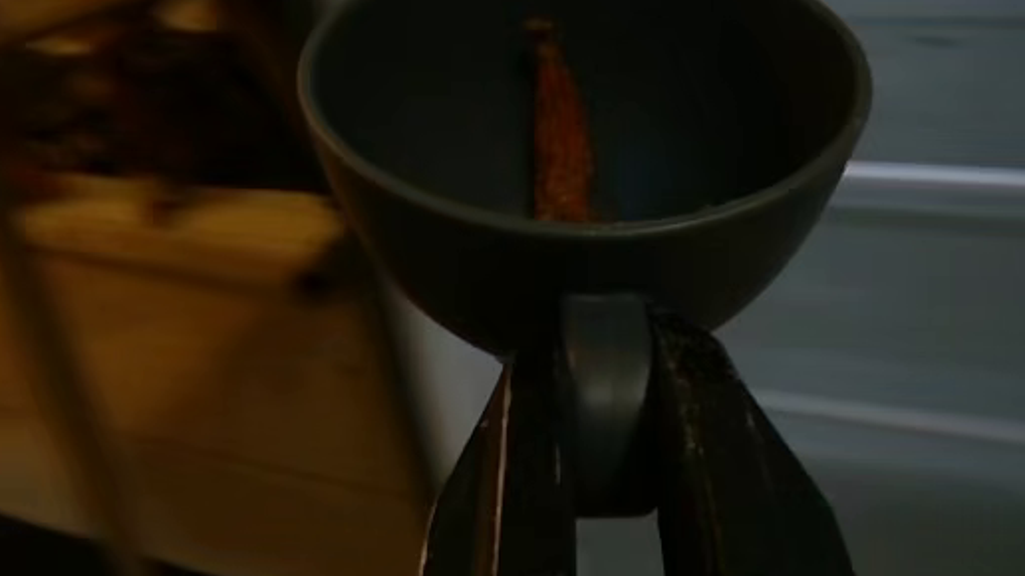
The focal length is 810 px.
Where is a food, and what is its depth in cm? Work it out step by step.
Pixel: (563, 142)
Edge pixels: (536, 121), (585, 118)
Apparent span = sqrt((585 - 536)^2 + (121 - 118)^2) = 49 px
Real span: about 1.1 cm
Depth = focal length * real span / apparent span = 810 * 1.1 / 49 = 18.2 cm
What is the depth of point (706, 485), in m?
0.07
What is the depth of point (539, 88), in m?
0.18
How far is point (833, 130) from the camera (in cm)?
13.1
